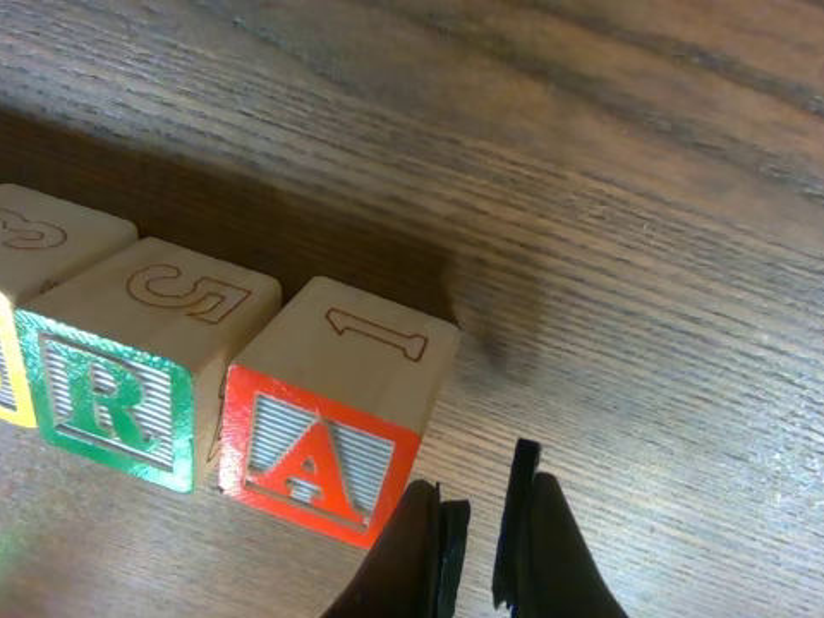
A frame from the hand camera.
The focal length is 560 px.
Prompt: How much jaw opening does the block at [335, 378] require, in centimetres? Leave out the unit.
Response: 3.1

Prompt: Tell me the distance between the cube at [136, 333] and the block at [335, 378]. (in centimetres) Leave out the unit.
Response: 3.1

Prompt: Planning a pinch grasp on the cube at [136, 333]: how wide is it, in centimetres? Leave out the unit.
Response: 3.2

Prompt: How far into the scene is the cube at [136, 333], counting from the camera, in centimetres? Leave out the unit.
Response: 8.6

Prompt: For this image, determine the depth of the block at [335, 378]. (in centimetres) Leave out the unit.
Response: 8.7

